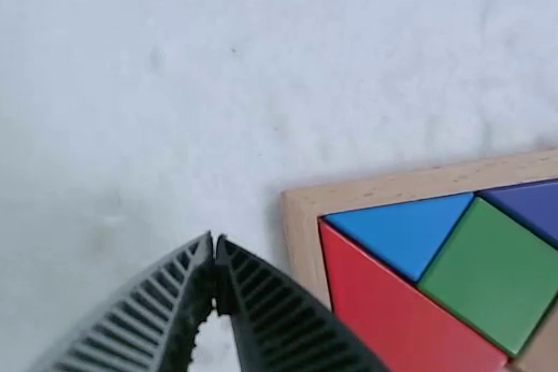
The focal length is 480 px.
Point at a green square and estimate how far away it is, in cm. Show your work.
Pixel: (495, 274)
Edge pixels: (446, 243), (545, 309)
Size in pixels = √((545 − 446)² + (309 − 243)²) = 119 px
Real size ≈ 3.4 cm
Depth = focal length × real size / size in pixels = 480 × 3.4 / 119 = 13.7 cm
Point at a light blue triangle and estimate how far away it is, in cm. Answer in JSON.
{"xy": [404, 233], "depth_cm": 14.8}
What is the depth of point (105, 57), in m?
0.173
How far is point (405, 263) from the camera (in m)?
0.147
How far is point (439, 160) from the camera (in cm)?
16.0
